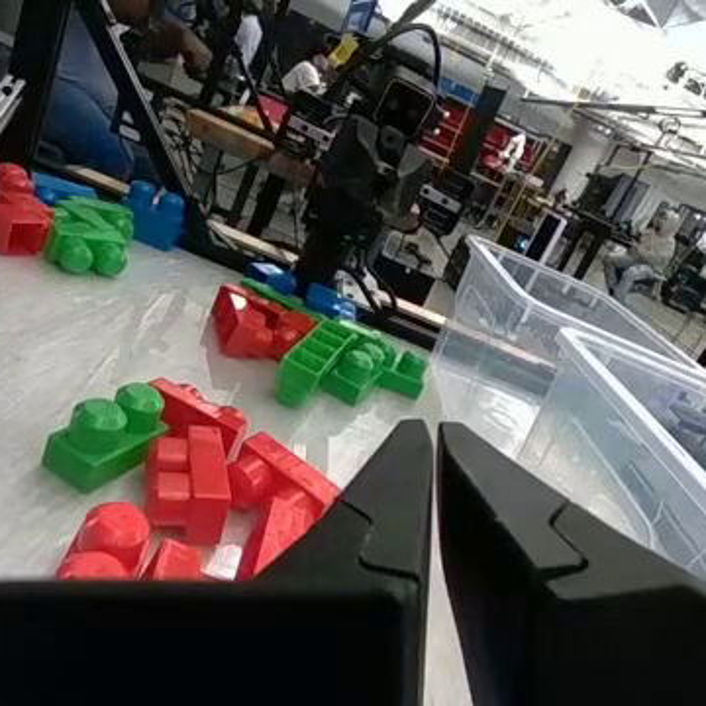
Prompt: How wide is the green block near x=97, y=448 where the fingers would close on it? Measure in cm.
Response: 4.4

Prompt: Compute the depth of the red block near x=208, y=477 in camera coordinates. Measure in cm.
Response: 32.6

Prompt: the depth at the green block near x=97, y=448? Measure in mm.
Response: 325

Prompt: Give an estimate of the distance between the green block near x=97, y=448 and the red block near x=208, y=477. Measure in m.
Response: 0.059

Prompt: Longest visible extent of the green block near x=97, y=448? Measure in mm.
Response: 66

